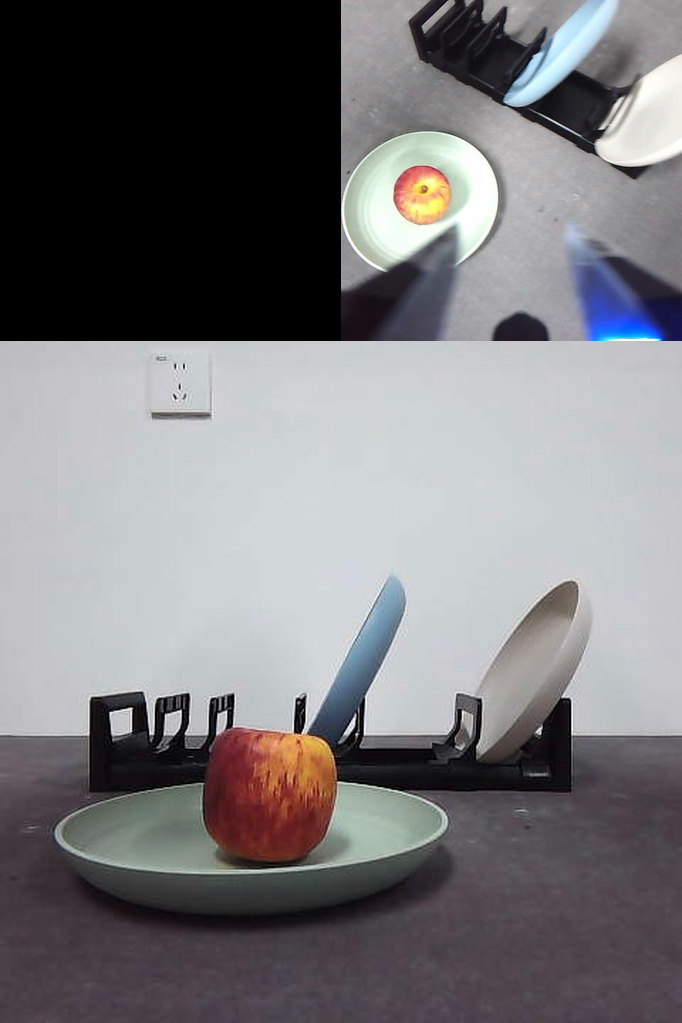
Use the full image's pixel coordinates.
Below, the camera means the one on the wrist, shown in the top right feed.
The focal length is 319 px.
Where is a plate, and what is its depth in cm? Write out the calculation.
Location: (376, 221)
Opposite edges: (342, 206), (498, 192)
Size in the image = sqrt((498 - 342)^2 + (206 - 192)^2) = 157 px
Actual size: about 19.8 cm
Depth = focal length * actual size / size in the image = 319 * 19.8 / 157 = 40.2 cm
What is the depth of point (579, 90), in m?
0.53
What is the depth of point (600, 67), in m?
0.56
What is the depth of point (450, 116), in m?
0.50
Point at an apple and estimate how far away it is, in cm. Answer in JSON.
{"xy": [422, 194], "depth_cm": 38.3}
